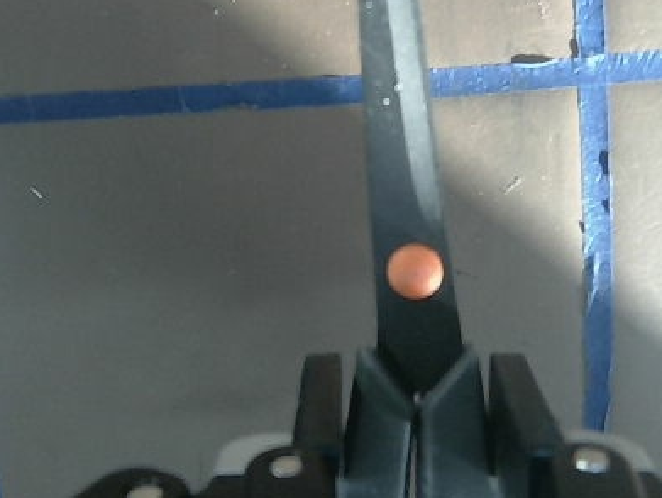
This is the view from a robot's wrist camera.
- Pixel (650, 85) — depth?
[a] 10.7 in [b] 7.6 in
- [a]
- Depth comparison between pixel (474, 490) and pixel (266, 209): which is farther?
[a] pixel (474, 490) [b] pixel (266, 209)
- [b]
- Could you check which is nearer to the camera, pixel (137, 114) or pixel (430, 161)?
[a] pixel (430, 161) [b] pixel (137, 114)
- [a]
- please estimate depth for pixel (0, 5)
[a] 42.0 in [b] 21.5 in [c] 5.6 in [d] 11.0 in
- [d]
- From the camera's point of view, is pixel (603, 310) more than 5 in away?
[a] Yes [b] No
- [a]
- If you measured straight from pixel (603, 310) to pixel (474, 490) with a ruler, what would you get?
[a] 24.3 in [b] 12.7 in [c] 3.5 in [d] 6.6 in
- [d]
